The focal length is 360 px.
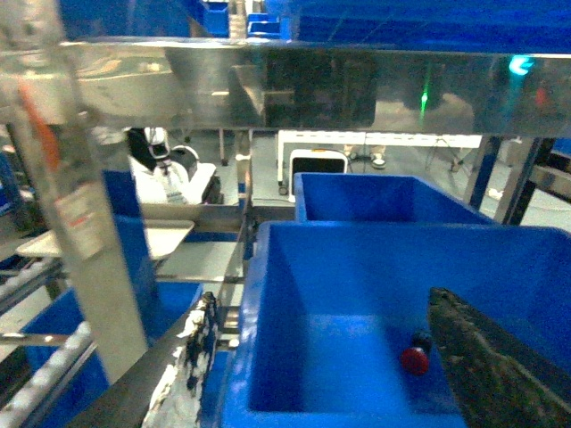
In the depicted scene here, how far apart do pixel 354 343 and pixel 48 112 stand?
49.3cm

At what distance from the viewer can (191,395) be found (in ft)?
0.265

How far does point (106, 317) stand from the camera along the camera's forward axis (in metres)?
0.243

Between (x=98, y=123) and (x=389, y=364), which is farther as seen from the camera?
(x=389, y=364)

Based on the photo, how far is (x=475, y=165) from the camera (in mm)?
933

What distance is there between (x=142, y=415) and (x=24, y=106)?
0.173m

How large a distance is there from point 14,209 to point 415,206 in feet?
3.624

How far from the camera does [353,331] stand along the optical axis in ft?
1.875

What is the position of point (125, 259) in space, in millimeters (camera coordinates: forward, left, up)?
(220, 102, -24)

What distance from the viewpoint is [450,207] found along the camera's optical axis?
790 mm

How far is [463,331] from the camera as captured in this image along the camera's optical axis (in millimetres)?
82

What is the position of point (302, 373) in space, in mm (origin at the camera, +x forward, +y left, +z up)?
(494, -15, -211)

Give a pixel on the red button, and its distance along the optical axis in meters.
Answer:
[415, 359], 0.492 meters

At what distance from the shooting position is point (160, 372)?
0.069 m

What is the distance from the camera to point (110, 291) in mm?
231

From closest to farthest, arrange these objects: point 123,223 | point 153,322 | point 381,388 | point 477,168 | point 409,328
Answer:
point 123,223, point 153,322, point 381,388, point 409,328, point 477,168

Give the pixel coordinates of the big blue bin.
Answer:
(357,295)

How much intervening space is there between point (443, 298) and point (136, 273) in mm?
203

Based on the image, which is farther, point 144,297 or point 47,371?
point 47,371
